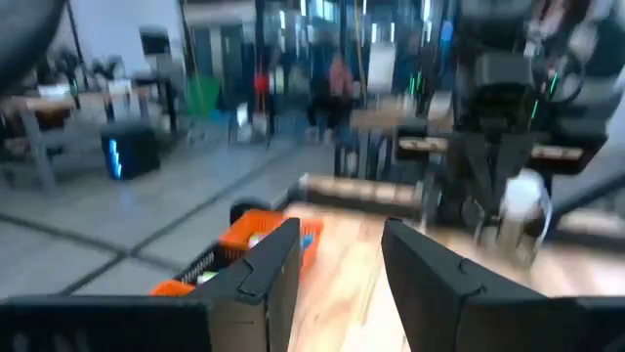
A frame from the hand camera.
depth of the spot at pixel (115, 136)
9.9 ft
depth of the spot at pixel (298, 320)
1.4 ft
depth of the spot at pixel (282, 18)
12.7 ft
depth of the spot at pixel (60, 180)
10.4 ft
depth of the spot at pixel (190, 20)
13.7 ft
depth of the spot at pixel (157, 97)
13.8 ft
